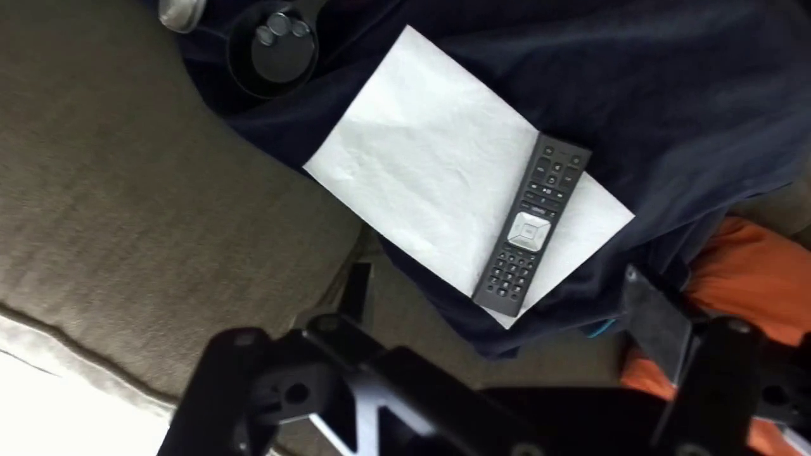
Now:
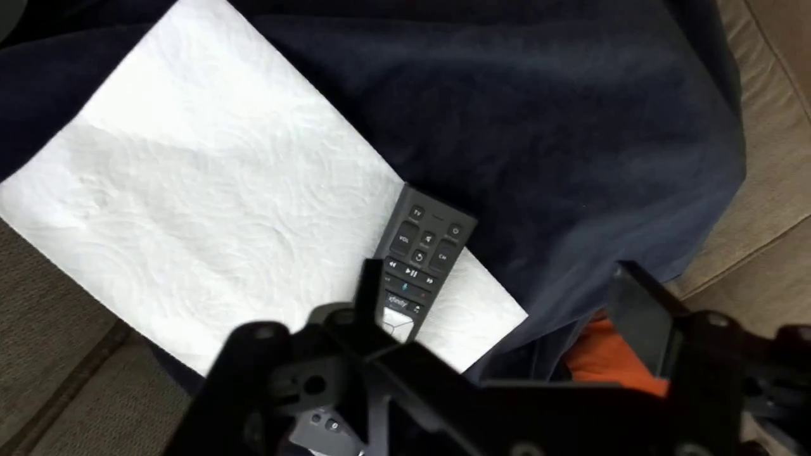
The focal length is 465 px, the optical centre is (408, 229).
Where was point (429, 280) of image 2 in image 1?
[560, 195]
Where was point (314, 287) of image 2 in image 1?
[483, 205]
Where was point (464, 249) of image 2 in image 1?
[583, 173]
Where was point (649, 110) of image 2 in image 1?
[732, 52]
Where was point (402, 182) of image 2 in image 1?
[536, 131]
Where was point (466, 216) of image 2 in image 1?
[582, 149]
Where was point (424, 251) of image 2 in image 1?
[555, 176]
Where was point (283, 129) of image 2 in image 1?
[457, 107]
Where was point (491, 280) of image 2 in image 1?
[605, 193]
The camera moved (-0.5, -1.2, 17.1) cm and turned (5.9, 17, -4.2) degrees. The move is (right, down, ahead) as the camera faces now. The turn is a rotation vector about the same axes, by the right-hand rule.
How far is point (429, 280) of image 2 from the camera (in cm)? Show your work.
In image 1: (560, 195)
Lens distortion: small
Corrected for the turn = (560, 195) rotated by (-5.9, -17, 4.2) degrees = (417, 249)
Shift in y = 249 - 280 = -31 px
Pixels from centre = 249 - 229 = 20 px
Depth = (focal length * move down - pixels from centre * move ahead) / shift = (465 * (-1.2) - 20 * 17.1) / (-31) = (-558 - 342) / (-31) = -900 / (-31) = 29.0 cm
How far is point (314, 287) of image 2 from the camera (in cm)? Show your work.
In image 1: (483, 205)
Lens distortion: small
Corrected for the turn = (483, 205) rotated by (-5.9, -17, 4.2) degrees = (344, 254)
Shift in y = 254 - 287 = -33 px
Pixels from centre = 254 - 229 = 25 px
Depth = (focal length * move down - pixels from centre * move ahead) / shift = (465 * (-1.2) - 25 * 17.1) / (-33) = (-558 - 427.5) / (-33) = -985.5 / (-33) = 29.9 cm
